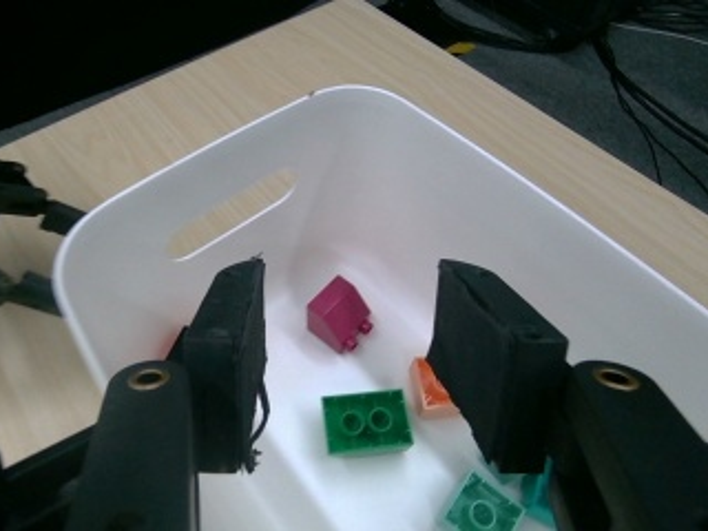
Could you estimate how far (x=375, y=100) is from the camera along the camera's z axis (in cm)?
24.6

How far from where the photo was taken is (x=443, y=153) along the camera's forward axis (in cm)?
23.8

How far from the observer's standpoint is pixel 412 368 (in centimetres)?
30.1

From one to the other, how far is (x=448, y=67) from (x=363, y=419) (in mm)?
383

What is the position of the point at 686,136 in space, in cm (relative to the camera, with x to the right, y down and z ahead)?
(94.9, -37.2, 146.5)

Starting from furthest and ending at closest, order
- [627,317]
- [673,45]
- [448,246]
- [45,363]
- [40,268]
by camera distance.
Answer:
[673,45] > [40,268] > [45,363] > [448,246] > [627,317]

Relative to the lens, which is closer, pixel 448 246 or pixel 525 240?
pixel 525 240

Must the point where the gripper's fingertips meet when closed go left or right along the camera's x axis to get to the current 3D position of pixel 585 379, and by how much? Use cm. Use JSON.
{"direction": "right", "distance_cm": 3.4}

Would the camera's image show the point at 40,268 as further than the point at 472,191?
Yes

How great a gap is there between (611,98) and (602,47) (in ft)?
0.725

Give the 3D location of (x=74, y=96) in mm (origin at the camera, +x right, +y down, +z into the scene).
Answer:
(-371, -225, 603)

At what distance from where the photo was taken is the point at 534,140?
452 mm

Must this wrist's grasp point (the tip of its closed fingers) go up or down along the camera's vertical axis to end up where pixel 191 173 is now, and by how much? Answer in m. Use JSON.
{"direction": "up", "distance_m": 0.049}

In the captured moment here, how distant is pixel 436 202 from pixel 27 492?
0.229 metres

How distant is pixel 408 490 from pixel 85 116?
1.379ft

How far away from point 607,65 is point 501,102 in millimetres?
1391

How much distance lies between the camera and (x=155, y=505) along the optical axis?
4.6cm

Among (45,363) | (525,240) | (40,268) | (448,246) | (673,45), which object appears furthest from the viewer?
(673,45)

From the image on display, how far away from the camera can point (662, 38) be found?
1734mm

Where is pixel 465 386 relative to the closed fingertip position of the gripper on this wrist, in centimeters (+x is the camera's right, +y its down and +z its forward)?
(2.2, 1.5, -2.3)

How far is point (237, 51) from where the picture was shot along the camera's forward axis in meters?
0.497

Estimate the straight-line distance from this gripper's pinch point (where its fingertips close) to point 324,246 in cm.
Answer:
22.6

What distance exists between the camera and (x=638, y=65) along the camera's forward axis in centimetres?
164.2

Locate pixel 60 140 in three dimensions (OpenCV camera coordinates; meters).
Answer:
(-0.266, -0.114, 0.412)

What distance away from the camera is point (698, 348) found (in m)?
0.193

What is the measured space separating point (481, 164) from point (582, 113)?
4.813 feet

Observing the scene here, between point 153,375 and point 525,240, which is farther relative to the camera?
point 525,240
